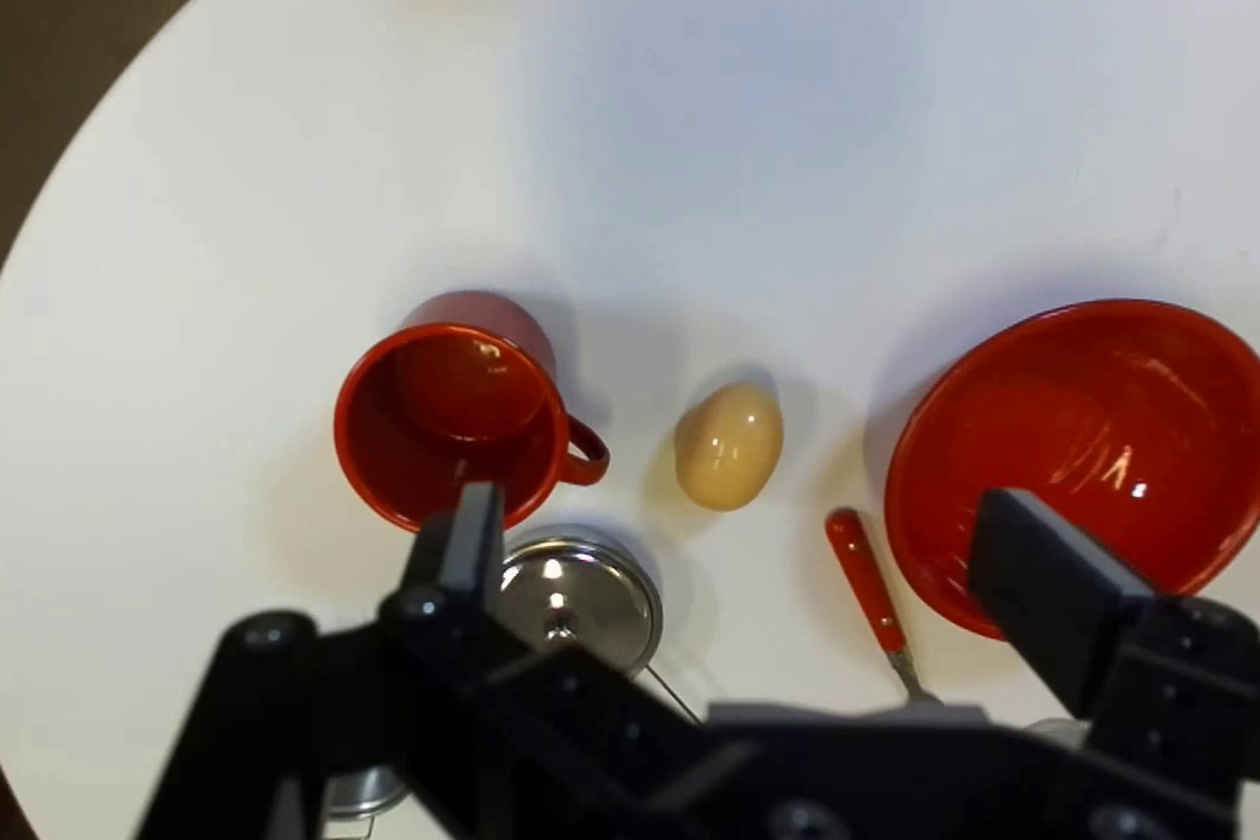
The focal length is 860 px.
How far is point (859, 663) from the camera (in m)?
0.47
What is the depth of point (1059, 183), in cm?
37.4
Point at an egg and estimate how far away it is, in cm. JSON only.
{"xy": [732, 448], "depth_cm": 38.2}
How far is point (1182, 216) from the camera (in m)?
0.38
